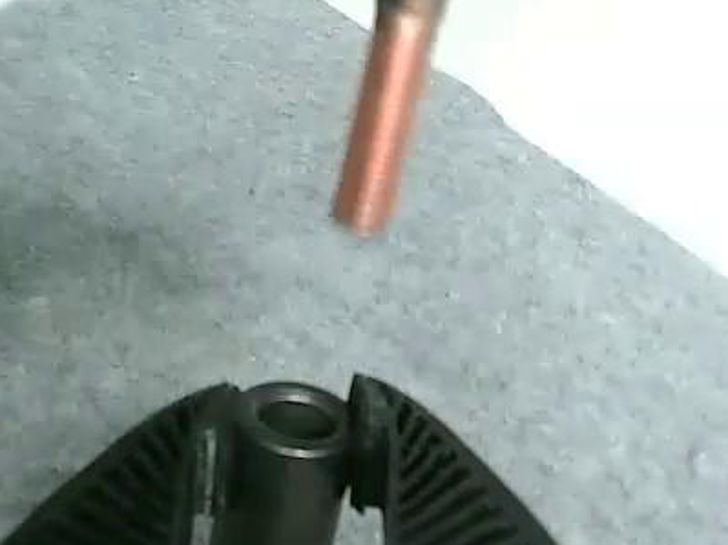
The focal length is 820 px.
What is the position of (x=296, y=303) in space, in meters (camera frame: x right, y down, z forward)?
(-0.026, 0.012, 0.322)

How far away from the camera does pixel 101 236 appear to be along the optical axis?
12.39 inches

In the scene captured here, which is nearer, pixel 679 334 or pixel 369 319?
pixel 369 319

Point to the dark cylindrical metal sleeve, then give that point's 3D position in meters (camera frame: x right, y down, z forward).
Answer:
(280,509), at (-0.012, 0.034, 0.119)

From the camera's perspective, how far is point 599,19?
0.469 meters

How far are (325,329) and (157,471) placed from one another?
21.3cm

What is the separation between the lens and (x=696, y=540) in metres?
0.296

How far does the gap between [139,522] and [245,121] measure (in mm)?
344

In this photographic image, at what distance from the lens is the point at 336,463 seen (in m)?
0.119

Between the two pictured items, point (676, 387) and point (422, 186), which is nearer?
point (676, 387)

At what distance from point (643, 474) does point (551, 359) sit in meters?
0.058

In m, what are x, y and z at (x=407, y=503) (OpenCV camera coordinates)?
(0.005, 0.028, 0.101)

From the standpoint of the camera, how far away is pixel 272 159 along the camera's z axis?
39.9cm

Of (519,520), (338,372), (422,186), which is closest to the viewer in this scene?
(519,520)

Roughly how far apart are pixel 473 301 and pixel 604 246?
11.5 centimetres

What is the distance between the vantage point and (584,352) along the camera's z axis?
36.0 cm

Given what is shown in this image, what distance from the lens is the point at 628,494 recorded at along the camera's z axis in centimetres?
30.2

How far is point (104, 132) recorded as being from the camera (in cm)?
37.0
